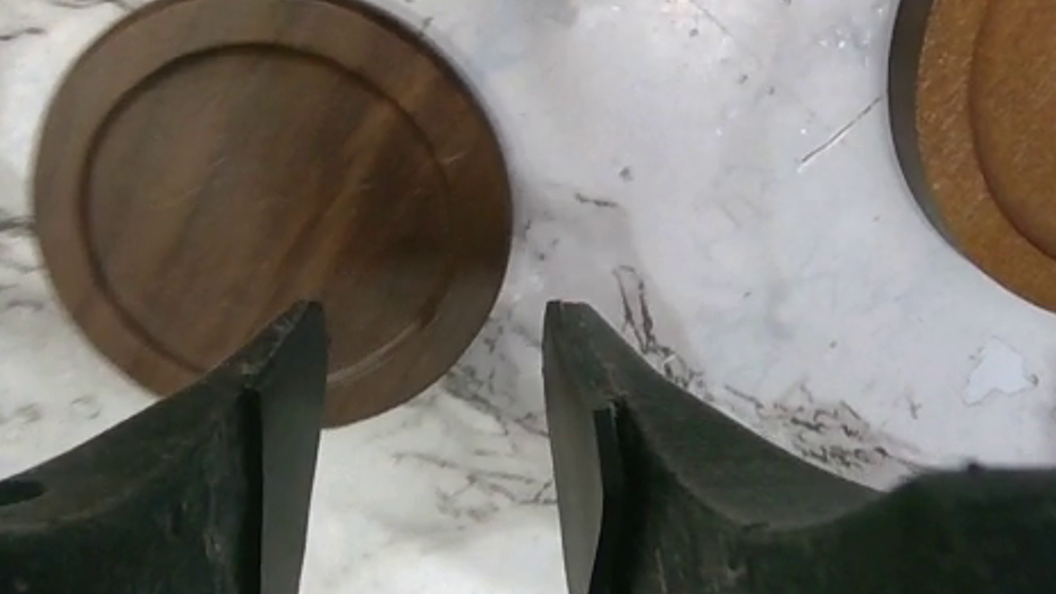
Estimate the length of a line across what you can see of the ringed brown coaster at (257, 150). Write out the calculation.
Actual span ≈ 8.7 cm
Edges: (40, 155), (509, 238)
Span in the image = √((509 − 40)² + (238 − 155)²) = 476 px
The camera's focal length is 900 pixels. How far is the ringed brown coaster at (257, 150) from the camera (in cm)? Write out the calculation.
Distance = focal length × actual span ÷ span in the image = 900 × 8.7 ÷ 476 = 16.4 cm
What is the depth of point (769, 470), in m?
0.077
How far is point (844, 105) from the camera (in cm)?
16.8
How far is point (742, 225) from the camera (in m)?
0.176
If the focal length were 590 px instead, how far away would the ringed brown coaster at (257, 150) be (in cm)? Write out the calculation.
Distance = focal length × actual span ÷ span in the image = 590 × 8.7 ÷ 476 = 10.8 cm
